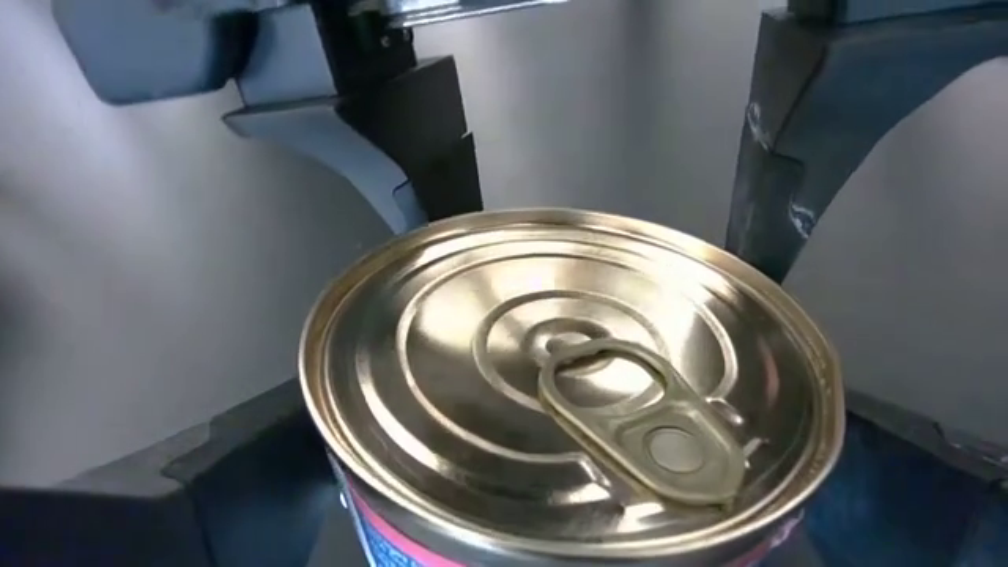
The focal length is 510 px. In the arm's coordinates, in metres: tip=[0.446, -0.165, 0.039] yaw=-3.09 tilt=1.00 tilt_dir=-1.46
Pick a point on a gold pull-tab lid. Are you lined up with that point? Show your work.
Gold pull-tab lid: at (569, 392)
Going straight down, the gripper lands at: (555, 377)
Error right in the picture ≈ 0.001 m
Error up in the picture ≈ -0.016 m
Picture right, in the arm's axes = (cos(yaw), sin(yaw)) = (cos(-3.09), sin(-3.09)) = (-0.999, -0.052)
Picture up, in the arm's axes = (-sin(yaw), cos(yaw)) = (0.052, -0.999)
Move = error right × picture right + error up × picture up = 0.001 × (-0.999, -0.052) + (-0.016) × (0.052, -0.999) = (-0.002, 0.016) m
New position = tip + move = (0.446, -0.165) + (-0.002, 0.016) = (0.444, -0.149) m
Length of the move = √((-0.002)² + 0.016²) = 0.016 m
Lined up (within 0.02 m)? 0.016 < 0.02, so yes
